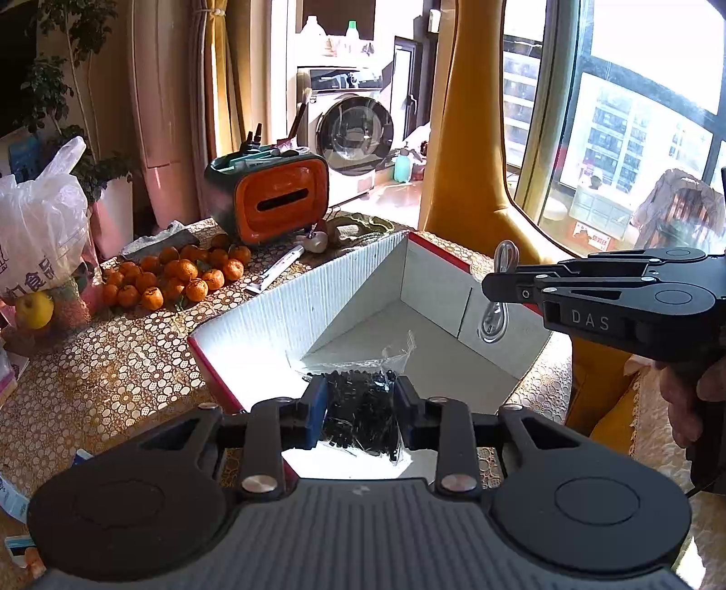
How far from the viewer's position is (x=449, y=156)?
0.675 metres

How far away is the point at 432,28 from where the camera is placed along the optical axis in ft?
6.116

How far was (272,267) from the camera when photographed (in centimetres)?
49.6

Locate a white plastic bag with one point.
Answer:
(41, 227)

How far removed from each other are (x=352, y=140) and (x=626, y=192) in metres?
1.701

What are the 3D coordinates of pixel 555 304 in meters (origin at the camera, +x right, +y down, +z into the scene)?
(0.088, 0.001, 0.134)

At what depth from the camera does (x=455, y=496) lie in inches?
2.21

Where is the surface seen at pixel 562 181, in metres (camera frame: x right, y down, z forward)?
(1.327, -0.790, 1.834)

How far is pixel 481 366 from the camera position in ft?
1.236

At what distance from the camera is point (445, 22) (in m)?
0.666

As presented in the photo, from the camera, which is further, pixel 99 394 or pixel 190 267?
pixel 190 267

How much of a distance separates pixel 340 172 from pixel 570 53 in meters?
1.392

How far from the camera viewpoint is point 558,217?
6.238 feet

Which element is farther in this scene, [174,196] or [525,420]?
[174,196]

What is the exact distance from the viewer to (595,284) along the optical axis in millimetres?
128

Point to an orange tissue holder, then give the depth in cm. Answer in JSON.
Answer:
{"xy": [270, 200], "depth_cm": 51.6}

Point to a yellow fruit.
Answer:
(34, 309)

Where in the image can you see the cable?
(494,323)

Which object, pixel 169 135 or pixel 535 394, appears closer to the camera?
pixel 535 394

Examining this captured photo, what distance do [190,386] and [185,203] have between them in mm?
1406

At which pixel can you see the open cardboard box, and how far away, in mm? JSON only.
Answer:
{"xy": [291, 313], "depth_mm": 329}

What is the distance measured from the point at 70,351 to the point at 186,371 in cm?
21.2
